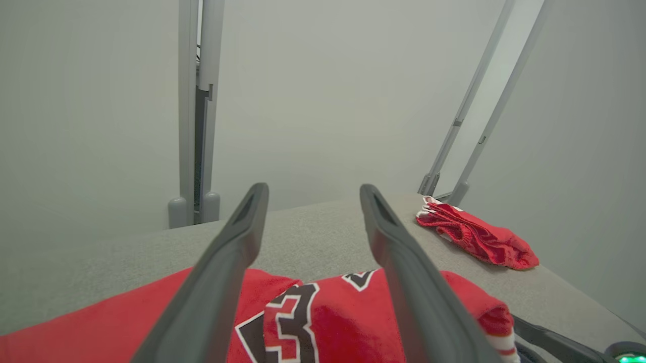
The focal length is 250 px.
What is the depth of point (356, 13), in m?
0.607
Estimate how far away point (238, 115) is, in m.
0.575
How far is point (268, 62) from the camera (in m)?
0.555
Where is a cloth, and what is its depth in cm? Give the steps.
Position in the image: (480, 237)
Opposite edges: (418, 212), (539, 264)
Span in the image = √((539 − 418)² + (264 − 212)²) = 132 px
Real span ≈ 22.0 cm
Depth = focal length × real span ÷ span in the image = 250 × 22.0 ÷ 132 = 41.7 cm
